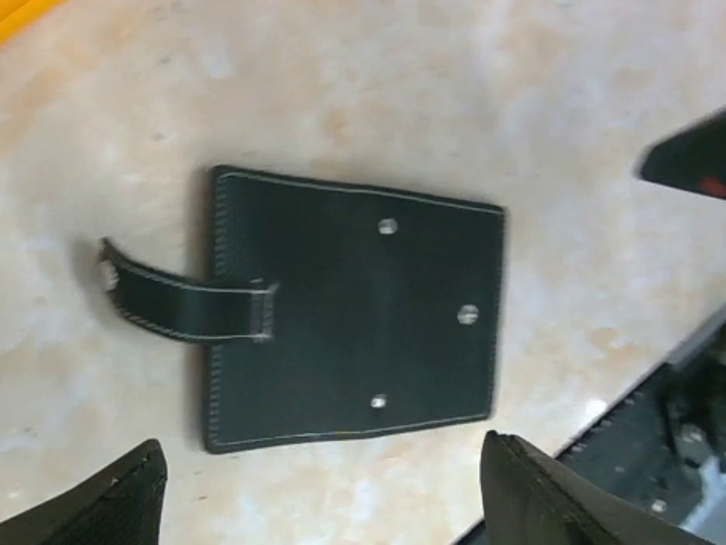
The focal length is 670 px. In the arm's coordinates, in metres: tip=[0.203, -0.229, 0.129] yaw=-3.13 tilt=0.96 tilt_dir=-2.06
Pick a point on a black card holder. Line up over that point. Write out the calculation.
Black card holder: pixel (343, 311)
Going straight down, the gripper lands at: (155, 400)
Offset right in the image ≈ 0.074 m
Offset up in the image ≈ 0.032 m
Image right, in the arm's axes = (cos(yaw), sin(yaw)) = (cos(-3.13), sin(-3.13)) = (-1.000, -0.012)
Image up, in the arm's axes = (-sin(yaw), cos(yaw)) = (0.012, -1.000)
Move = offset right · image right + offset up · image up = 0.074 · (-1.000, -0.012) + 0.032 · (0.012, -1.000) = (-0.074, -0.033) m
Goal = tip + move = (0.203, -0.229) + (-0.074, -0.033) = (0.129, -0.262) m
Distance to move = √((-0.074)² + (-0.033)²) = 0.081 m
Lined up already (within 0.02 m)? 0.081 ≥ 0.02, so no
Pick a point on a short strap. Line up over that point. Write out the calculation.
Short strap: pixel (193, 311)
Going straight down, the gripper lands at: (155, 400)
Offset right in the image ≈ 0.003 m
Offset up in the image ≈ 0.032 m
Image right, in the arm's axes = (cos(yaw), sin(yaw)) = (cos(-3.13), sin(-3.13)) = (-1.000, -0.012)
Image up, in the arm's axes = (-sin(yaw), cos(yaw)) = (0.012, -1.000)
Move = offset right · image right + offset up · image up = 0.003 · (-1.000, -0.012) + 0.032 · (0.012, -1.000) = (-0.003, -0.032) m
Goal = tip + move = (0.203, -0.229) + (-0.003, -0.032) = (0.200, -0.261) m
Distance to move = √((-0.003)² + (-0.032)²) = 0.032 m
Lined up already (within 0.02 m)? 0.032 ≥ 0.02, so no
